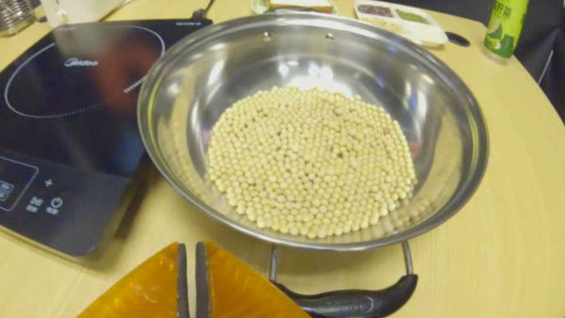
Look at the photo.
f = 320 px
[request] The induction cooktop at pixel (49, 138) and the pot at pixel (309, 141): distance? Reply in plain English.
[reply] The induction cooktop at pixel (49, 138) and the pot at pixel (309, 141) sit about 23.1 cm from each other.
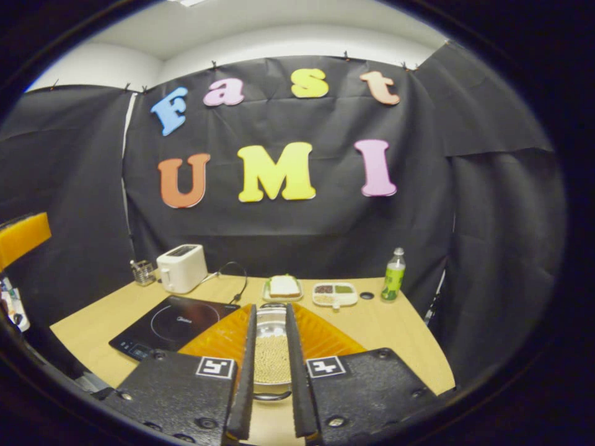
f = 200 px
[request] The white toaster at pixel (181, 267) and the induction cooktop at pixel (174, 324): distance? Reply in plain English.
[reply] The white toaster at pixel (181, 267) and the induction cooktop at pixel (174, 324) sit about 28.0 cm from each other.
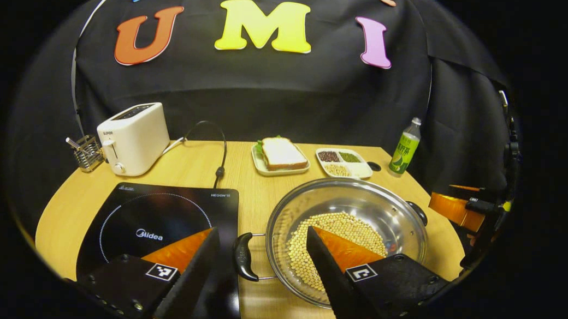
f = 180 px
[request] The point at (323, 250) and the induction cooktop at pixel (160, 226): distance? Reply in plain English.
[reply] The point at (323, 250) and the induction cooktop at pixel (160, 226) sit about 24.5 cm from each other.
